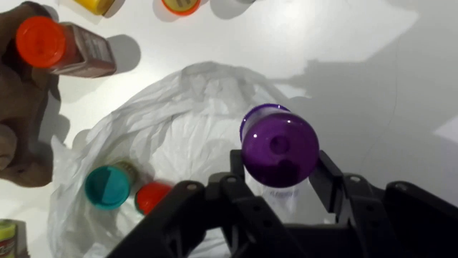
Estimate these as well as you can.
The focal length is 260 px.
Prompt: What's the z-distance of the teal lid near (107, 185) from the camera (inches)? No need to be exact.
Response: 12 in

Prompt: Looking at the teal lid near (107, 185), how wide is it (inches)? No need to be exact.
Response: 2 in

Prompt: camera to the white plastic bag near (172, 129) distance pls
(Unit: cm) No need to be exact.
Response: 35 cm

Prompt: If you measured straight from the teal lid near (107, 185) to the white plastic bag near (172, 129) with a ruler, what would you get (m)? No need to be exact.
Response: 0.10 m

